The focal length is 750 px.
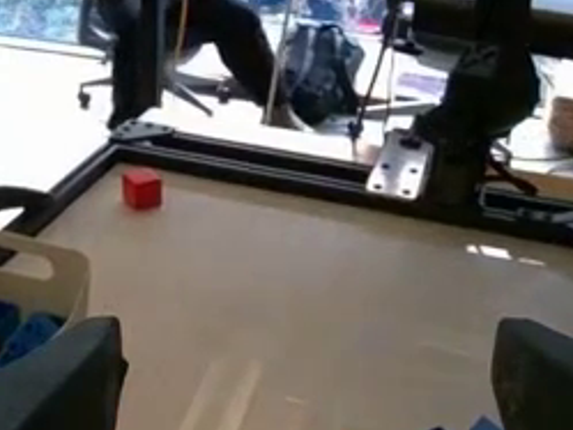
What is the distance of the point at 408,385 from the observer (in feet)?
1.786

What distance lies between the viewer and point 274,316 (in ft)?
1.977

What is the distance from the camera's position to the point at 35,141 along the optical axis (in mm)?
2898

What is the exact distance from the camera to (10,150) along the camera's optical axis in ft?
9.194

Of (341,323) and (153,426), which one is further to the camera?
(341,323)

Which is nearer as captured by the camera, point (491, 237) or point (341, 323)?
point (341, 323)

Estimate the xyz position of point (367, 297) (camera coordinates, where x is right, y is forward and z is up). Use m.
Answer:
(0.066, 0.635, -0.070)

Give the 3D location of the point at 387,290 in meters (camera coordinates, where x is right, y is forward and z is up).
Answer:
(0.085, 0.648, -0.065)

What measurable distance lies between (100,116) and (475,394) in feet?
9.218

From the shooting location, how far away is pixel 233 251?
2.240 ft

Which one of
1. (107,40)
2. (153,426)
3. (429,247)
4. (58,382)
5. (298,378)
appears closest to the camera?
(58,382)

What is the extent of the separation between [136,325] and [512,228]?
1.273 feet

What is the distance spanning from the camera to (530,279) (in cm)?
68.4

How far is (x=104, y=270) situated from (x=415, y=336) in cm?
26.6

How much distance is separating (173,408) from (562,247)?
42.9cm

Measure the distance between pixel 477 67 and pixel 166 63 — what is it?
6.144 ft

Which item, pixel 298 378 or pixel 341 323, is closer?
pixel 298 378

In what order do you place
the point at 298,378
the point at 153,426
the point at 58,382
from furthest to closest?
the point at 298,378 > the point at 153,426 > the point at 58,382

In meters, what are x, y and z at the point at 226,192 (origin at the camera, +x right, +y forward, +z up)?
(-0.065, 0.785, 0.024)

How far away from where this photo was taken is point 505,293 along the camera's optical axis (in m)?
0.661

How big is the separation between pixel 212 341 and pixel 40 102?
2.930 meters

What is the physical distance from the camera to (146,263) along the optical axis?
650 mm

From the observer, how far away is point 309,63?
10.983ft
